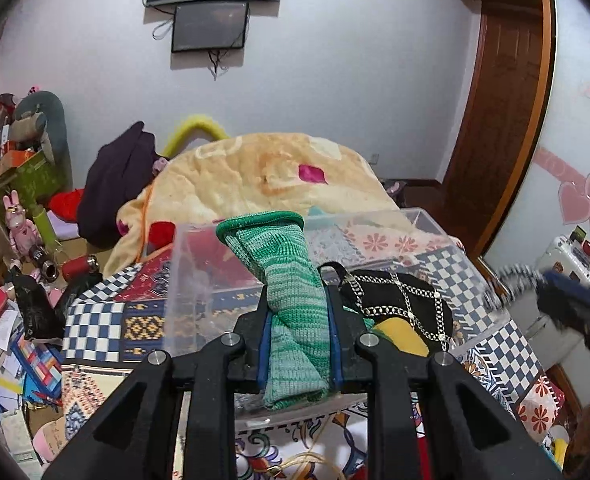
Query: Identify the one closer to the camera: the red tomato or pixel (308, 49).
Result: No red tomato in this image.
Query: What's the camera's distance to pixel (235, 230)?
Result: 12.7 centimeters.
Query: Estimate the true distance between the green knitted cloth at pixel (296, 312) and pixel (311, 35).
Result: 155.7 centimeters.
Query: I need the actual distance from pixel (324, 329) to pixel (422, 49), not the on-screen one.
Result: 206.0 centimeters.
